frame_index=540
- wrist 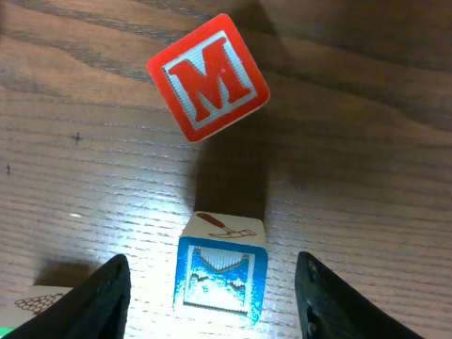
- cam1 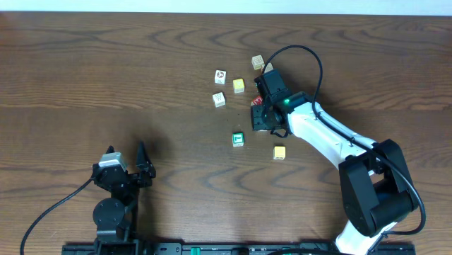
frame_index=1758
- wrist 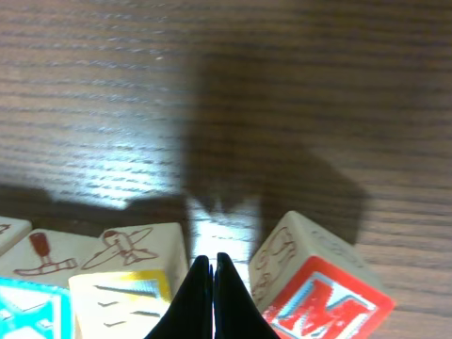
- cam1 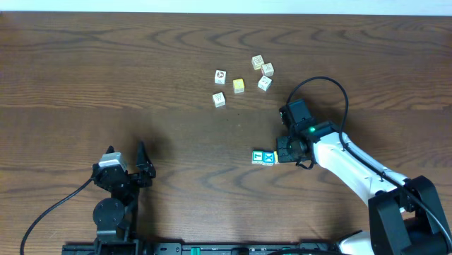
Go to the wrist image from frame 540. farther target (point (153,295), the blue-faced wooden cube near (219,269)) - Point (153,295)
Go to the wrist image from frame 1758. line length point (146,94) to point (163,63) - 12 millimetres
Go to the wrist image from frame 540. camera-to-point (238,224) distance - 120 millimetres
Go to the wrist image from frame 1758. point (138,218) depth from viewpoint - 115 millimetres
